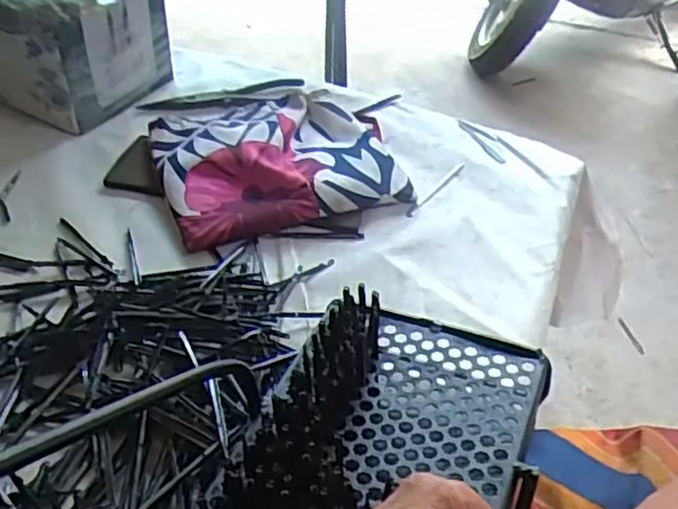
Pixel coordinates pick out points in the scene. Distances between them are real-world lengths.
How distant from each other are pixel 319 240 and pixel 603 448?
0.30 metres

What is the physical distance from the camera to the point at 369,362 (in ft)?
1.46

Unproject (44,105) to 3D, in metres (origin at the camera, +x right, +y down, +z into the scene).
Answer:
(-0.330, -0.166, 0.810)

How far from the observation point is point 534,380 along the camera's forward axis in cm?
42.9

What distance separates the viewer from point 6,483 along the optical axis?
443 millimetres

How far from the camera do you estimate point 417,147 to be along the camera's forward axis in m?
0.80

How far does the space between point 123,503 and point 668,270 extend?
4.536ft

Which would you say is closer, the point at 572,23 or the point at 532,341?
the point at 532,341

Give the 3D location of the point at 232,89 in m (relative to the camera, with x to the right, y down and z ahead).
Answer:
(-0.129, -0.201, 0.880)

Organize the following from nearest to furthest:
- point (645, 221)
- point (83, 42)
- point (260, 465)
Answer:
point (260, 465) < point (83, 42) < point (645, 221)

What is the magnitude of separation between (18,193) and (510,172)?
0.50 m

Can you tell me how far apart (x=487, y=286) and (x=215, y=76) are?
47.7 centimetres

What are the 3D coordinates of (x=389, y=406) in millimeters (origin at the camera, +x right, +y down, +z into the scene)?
(29, 87, 418)

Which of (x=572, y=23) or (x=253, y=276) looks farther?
(x=572, y=23)

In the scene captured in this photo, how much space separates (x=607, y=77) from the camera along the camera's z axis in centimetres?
237.0

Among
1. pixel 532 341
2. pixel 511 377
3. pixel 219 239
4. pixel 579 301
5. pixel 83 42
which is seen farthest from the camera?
pixel 579 301

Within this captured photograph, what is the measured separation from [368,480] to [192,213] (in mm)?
359

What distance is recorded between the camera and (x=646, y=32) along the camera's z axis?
2.58 meters

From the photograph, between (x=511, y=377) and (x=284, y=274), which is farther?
(x=284, y=274)

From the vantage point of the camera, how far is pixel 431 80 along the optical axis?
2.32 metres

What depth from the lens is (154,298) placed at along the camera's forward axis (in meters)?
0.57

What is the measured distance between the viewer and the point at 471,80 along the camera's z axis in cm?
232.6

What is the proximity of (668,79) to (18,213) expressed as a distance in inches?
88.42
